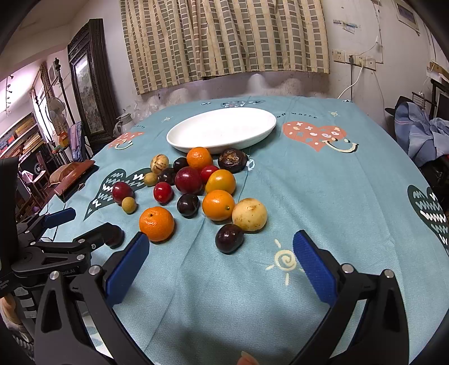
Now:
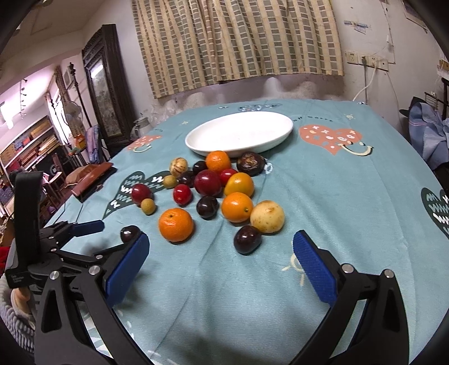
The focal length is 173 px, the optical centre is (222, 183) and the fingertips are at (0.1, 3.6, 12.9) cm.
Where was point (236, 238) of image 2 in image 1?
[218, 237]
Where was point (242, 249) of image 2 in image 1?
[225, 248]
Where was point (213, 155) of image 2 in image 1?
[194, 152]
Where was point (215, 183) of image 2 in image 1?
[196, 181]
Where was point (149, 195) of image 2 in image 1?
[130, 194]
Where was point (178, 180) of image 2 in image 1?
[159, 177]
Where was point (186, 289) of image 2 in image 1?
[169, 291]
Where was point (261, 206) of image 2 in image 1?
[242, 204]
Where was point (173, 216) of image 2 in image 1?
[153, 215]
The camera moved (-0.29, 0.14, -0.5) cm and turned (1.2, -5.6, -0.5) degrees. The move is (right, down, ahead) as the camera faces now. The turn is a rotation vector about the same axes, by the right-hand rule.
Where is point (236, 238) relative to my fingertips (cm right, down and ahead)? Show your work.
In image 1: (218, 237)
Lens distortion: small
Without the rotation = (218, 237) rotated by (-1.2, 5.6, 0.5) degrees = (234, 241)
Shift in y = 241 − 238 = 3 px, too small to triangulate
Depth ≈ 17.1 cm
Right of the camera ≈ 1.5 cm
Down from the camera ≈ 5.6 cm
Offset = (right, down, depth) − fingertips = (1.5, 5.6, 17.1) − (0.1, 3.6, 12.9) = (1.4, 2.0, 4.2) cm
Between the fingers? no
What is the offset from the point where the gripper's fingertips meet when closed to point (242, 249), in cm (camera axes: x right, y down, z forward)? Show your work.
In image 1: (225, 248)
Lens distortion: small
Without the rotation = (225, 248) rotated by (-1.2, 5.6, 0.5) degrees = (241, 253)
Shift in y = 253 − 249 = 4 px, too small to triangulate
Depth ≈ 16.6 cm
Right of the camera ≈ 2.1 cm
Down from the camera ≈ 6.7 cm
Offset = (right, down, depth) − fingertips = (2.1, 6.7, 16.6) − (0.1, 3.6, 12.9) = (2.0, 3.1, 3.7) cm
Between the fingers? no
